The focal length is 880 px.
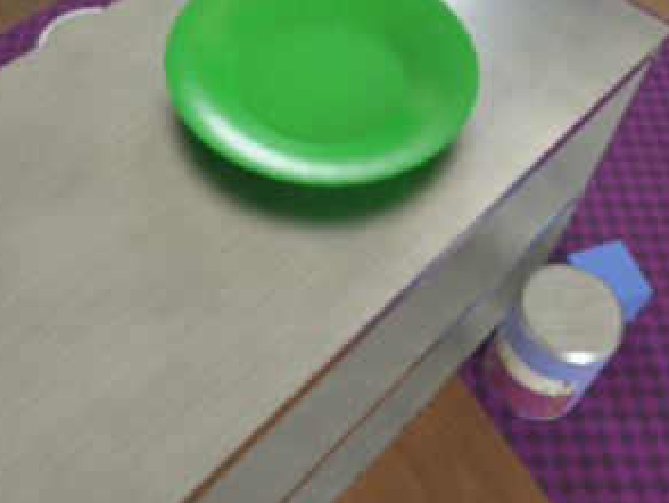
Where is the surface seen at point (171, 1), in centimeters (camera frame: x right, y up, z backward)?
(-9.0, 13.8, -47.0)

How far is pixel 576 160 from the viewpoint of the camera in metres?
0.59

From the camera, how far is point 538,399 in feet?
2.12

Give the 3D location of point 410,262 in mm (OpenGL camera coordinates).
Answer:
(34, -5, -396)

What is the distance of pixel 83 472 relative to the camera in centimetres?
33.8

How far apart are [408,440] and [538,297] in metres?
0.15

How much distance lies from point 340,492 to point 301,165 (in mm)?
305

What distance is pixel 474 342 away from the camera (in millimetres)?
693

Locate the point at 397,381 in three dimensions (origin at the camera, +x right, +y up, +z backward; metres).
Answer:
(0.036, -0.074, -0.521)

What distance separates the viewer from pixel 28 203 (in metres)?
0.40

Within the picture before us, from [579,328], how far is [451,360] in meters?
0.12

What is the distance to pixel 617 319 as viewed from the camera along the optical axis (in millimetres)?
604

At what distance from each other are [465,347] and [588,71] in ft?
0.93

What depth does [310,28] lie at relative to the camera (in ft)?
1.51

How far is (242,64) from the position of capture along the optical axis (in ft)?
1.46

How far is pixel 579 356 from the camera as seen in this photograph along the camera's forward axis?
0.59m
